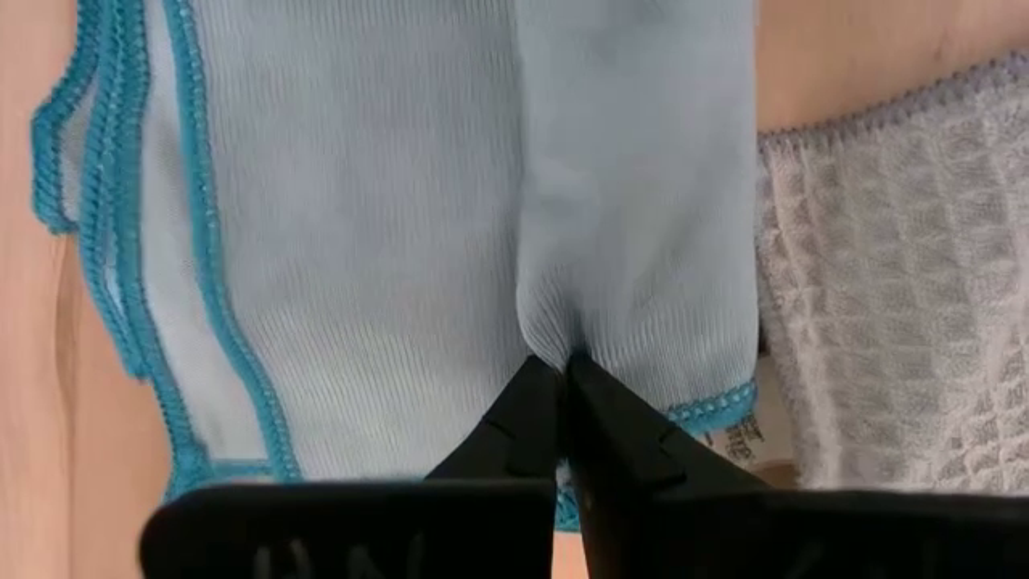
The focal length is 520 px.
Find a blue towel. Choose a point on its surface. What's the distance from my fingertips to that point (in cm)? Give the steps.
Where the fingertips would meet: at (567, 386), depth ≈ 11.0 cm
Blue towel: at (404, 211), depth ≈ 11.0 cm
Ahead = object depth - fingertip depth = 11.0 - 11.0 = 0.0 cm
Right of the fingertips ≈ -3.4 cm
Down from the fingertips ≈ -3.7 cm
Straight-line distance = √(ahead² + right² + down²) = √(0.0² + (-3.4)² + (-3.7)²) = 5.0 cm
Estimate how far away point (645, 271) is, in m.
0.106
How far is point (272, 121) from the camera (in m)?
0.107
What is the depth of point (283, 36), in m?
0.104
